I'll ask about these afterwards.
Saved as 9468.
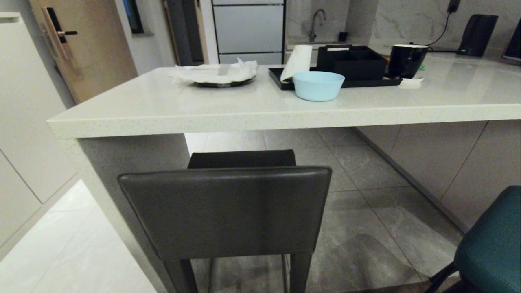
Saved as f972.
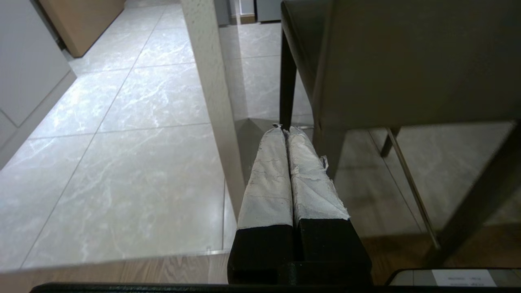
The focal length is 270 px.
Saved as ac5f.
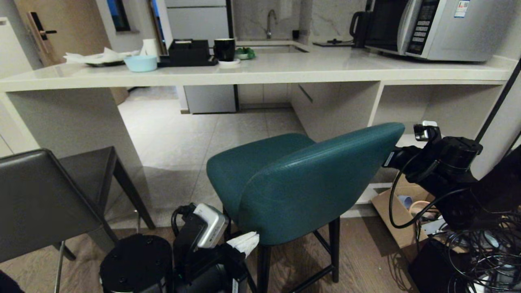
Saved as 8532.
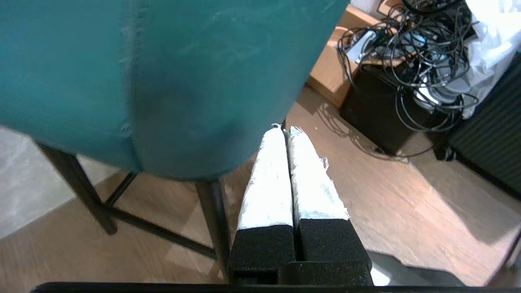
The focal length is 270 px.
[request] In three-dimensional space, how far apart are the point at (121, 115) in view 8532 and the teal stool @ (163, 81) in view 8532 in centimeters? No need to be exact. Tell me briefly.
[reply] Somewhere around 8 centimetres.
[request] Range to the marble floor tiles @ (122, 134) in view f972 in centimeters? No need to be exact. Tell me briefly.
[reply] It's about 116 centimetres away.
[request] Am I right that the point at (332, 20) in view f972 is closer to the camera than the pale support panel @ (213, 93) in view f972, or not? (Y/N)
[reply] Y
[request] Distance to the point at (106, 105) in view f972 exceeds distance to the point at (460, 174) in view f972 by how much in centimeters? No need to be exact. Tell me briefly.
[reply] That's about 41 centimetres.
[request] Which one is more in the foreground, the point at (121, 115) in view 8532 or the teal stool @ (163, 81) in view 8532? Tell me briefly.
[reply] It's the teal stool @ (163, 81) in view 8532.
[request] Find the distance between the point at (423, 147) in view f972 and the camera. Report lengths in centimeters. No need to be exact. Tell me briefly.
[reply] That's 102 centimetres.
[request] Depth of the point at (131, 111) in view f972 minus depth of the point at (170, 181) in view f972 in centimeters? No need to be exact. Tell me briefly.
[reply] Something like 31 centimetres.
